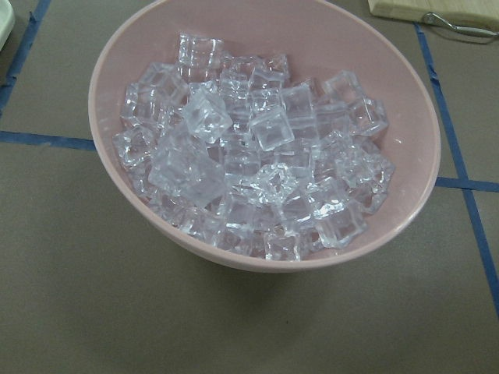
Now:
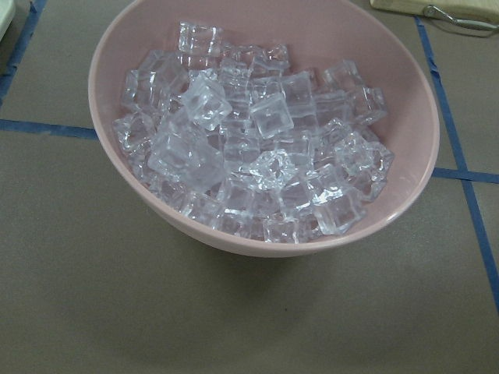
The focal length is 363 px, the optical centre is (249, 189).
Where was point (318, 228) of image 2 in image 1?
[319, 241]
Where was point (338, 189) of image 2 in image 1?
[339, 202]
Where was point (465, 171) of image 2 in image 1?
[466, 179]
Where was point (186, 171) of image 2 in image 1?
[187, 185]
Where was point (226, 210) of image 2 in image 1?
[227, 225]
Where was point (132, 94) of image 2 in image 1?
[133, 107]
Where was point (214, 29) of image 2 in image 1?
[213, 40]
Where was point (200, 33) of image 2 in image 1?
[200, 45]
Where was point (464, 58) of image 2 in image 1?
[464, 66]
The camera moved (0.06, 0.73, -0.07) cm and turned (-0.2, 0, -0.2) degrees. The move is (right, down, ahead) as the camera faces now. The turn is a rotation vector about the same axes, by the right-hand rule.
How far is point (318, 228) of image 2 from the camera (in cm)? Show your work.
Match in image 1: (319, 241)
Lens distortion: small
Without the rotation = (319, 241) rotated by (0.2, 0, 0.2) degrees = (319, 240)
Shift in y = 240 - 228 = 12 px
Pixels from centre = 240 - 189 = 51 px
Depth = (focal length * move down - pixels from centre * move ahead) / shift = (363 * 0.73 - 51 * (-0.07)) / 12 = (264.99 - (-3.57)) / 12 = 268.56 / 12 = 22.4 cm
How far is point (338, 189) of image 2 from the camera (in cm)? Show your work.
Match in image 1: (339, 202)
Lens distortion: small
Without the rotation = (339, 202) rotated by (0.2, 0, 0.2) degrees = (339, 201)
Shift in y = 201 - 189 = 12 px
Pixels from centre = 201 - 189 = 12 px
Depth = (focal length * move down - pixels from centre * move ahead) / shift = (363 * 0.73 - 12 * (-0.07)) / 12 = (264.99 - (-0.84)) / 12 = 265.83 / 12 = 22.2 cm
